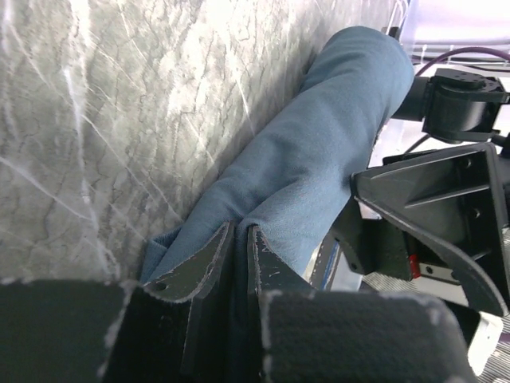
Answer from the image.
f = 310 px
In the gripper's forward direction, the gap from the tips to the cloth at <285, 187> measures 0.019 m.
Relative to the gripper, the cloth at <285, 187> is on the right.
